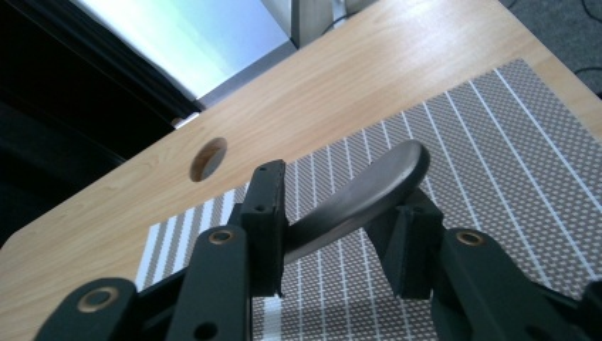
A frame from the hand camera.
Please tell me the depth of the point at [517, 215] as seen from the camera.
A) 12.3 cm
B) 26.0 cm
A
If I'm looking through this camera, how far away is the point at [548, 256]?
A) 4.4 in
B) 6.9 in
A
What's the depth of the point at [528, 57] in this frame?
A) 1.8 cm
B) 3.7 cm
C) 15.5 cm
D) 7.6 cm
C
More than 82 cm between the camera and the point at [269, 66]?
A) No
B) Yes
B
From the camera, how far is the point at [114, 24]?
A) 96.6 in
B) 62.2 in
B
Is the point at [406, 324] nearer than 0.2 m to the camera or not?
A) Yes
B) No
A
